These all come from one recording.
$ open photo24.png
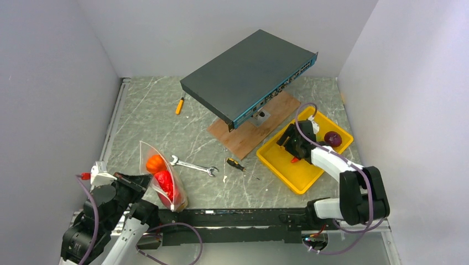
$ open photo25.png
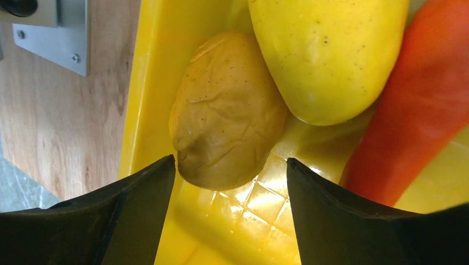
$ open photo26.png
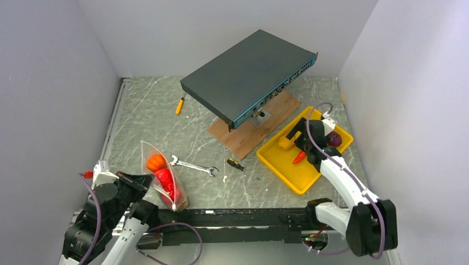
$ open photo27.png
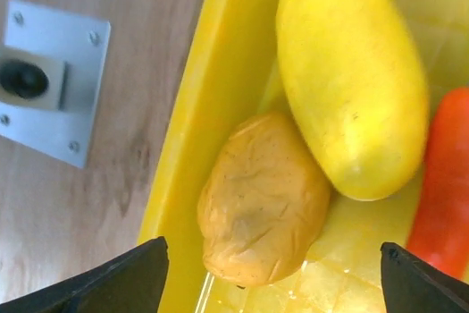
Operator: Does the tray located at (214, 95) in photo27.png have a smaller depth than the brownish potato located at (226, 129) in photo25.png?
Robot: nope
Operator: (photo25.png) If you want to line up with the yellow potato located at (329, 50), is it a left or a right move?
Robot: right
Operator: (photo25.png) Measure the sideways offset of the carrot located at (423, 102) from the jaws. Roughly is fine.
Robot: 3 inches right
